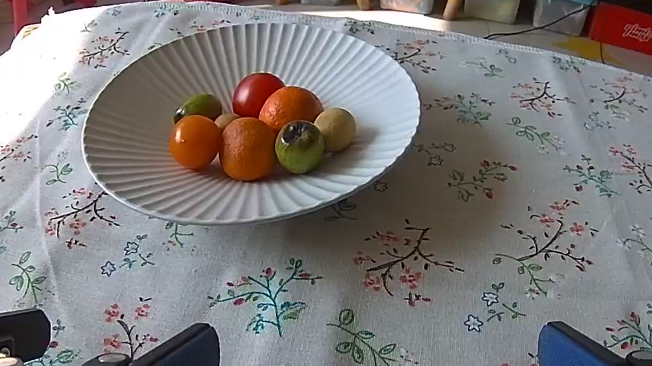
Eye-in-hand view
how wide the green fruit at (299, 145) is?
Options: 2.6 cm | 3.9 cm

2.6 cm

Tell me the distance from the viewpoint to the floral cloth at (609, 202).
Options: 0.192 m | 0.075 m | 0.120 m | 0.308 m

0.308 m

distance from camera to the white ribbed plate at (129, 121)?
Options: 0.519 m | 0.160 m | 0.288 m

0.288 m

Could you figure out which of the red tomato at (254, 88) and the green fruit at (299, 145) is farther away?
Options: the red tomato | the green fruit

the red tomato

